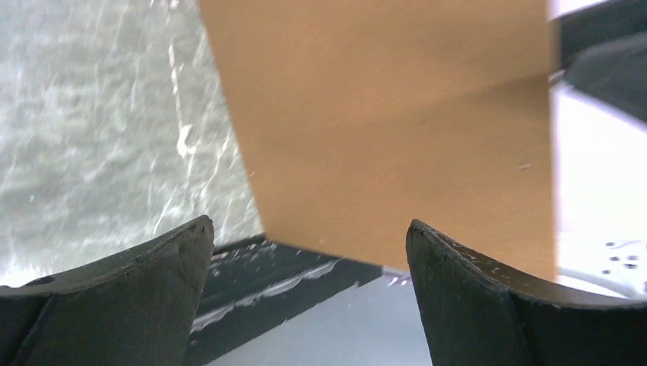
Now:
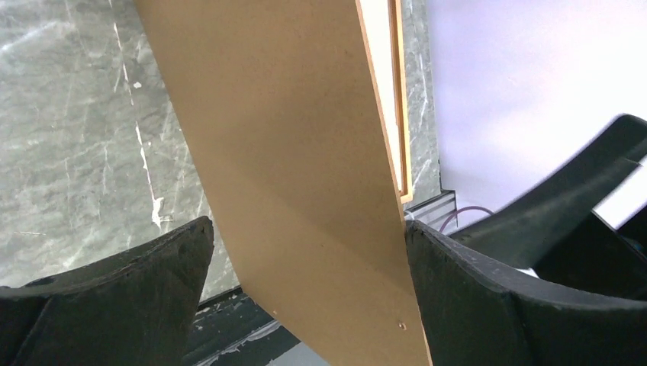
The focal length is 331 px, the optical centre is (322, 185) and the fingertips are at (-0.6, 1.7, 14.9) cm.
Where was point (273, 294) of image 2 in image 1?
[307, 233]
